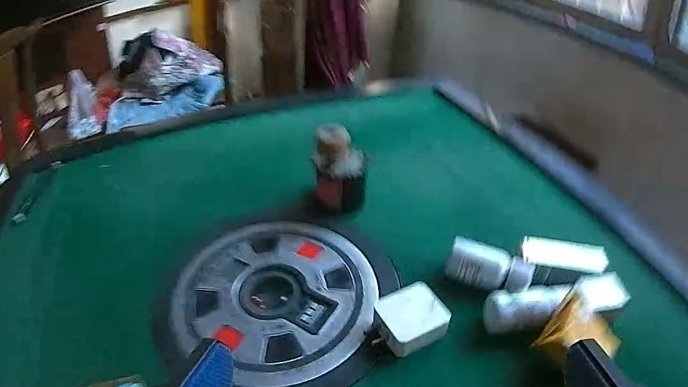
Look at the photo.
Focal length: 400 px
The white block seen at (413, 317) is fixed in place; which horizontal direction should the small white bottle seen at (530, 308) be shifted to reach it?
left
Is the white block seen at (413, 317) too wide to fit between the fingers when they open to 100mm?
no
